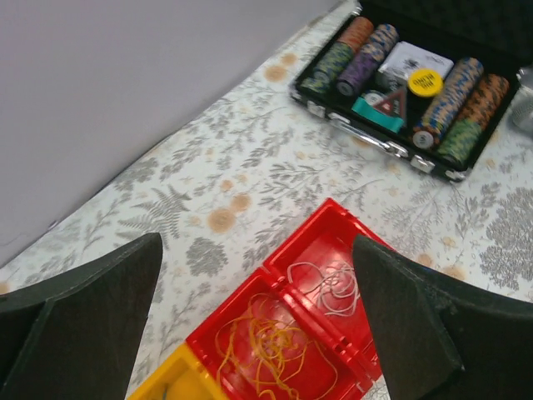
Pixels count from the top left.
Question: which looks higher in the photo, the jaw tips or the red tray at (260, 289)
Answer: The jaw tips.

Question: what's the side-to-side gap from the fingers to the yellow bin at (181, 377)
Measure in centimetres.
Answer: Left by 9.9 cm.

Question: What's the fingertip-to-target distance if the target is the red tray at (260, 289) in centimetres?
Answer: 27.6 cm.

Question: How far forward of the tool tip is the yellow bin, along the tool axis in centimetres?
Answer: 1.2 cm.

